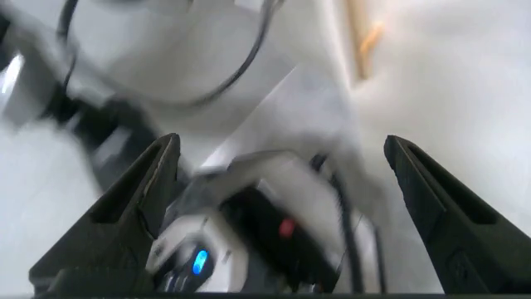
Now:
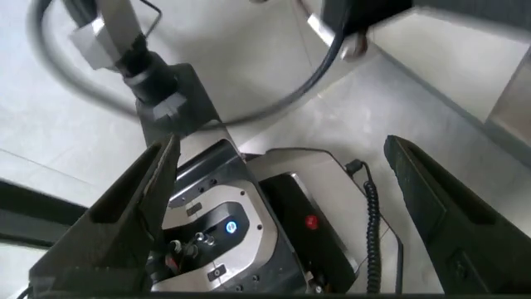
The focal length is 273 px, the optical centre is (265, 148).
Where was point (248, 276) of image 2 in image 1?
out of view
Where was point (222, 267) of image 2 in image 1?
out of view
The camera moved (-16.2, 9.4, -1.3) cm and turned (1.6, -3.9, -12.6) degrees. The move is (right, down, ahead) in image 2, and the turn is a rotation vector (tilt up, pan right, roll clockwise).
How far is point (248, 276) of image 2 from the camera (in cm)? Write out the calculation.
In image 1: out of view, so can't triangulate
Depth by eye ≈ 37.1 cm
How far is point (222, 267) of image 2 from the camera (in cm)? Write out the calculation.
In image 1: out of view, so can't triangulate
Depth by eye ≈ 37.7 cm
